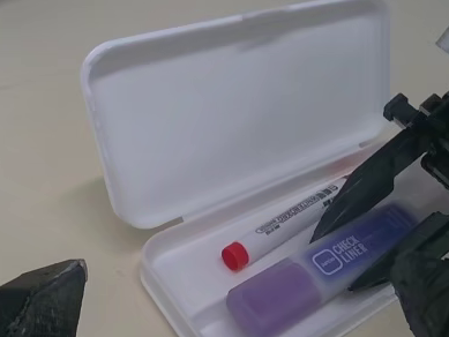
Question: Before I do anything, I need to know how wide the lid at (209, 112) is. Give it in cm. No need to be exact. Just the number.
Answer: 9

